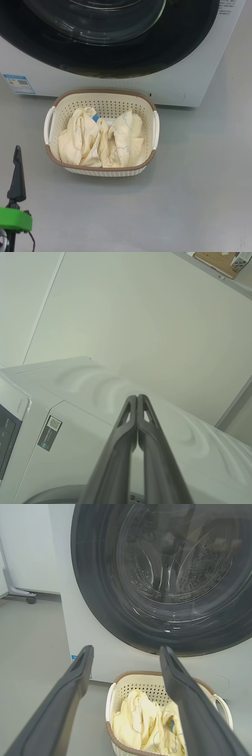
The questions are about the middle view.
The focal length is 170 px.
the surface at <102, 358> range from camera:
87cm.
the surface at <169, 387> range from camera:
87cm.
the surface at <200, 367> range from camera:
83cm.
the surface at <215, 321> range from camera:
79cm.
the surface at <5, 308> range from camera:
81cm.
the surface at <226, 400> range from camera:
85cm.
sensor-to-surface at <219, 294> distance:
77cm.
